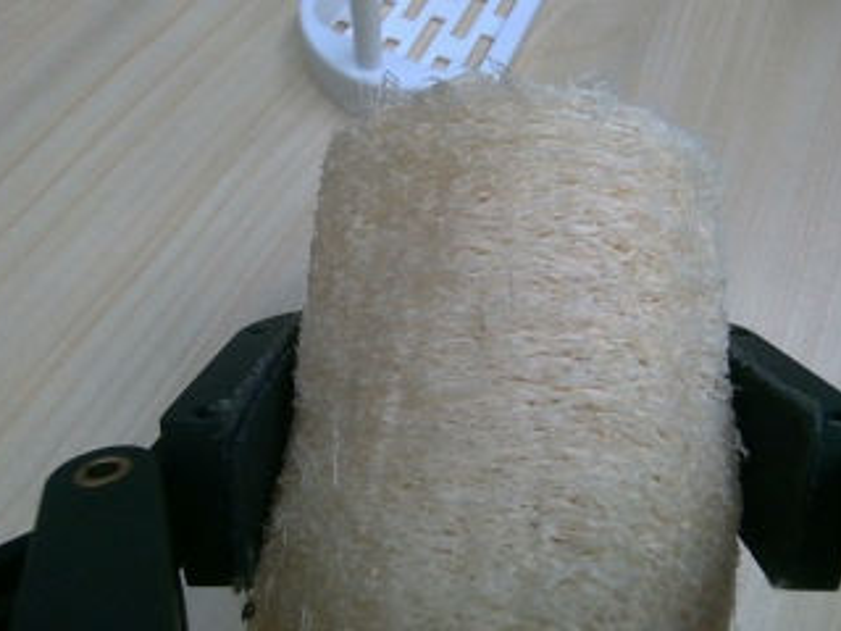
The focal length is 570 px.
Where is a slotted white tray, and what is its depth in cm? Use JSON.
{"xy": [379, 53], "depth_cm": 16.1}
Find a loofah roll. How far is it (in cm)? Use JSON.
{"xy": [505, 490], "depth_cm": 5.2}
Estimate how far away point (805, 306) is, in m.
0.16
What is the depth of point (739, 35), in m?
0.20
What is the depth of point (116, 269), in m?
0.15
